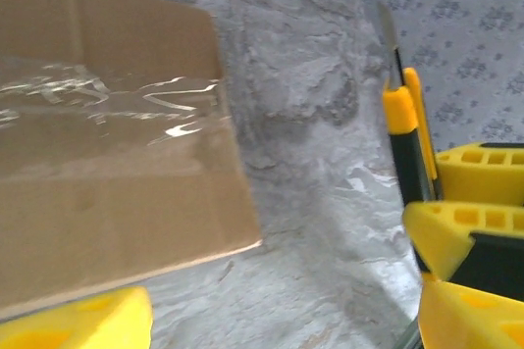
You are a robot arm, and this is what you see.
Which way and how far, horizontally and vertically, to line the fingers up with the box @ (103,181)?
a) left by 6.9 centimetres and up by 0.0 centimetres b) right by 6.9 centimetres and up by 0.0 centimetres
a)
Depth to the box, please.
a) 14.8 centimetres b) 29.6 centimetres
a)
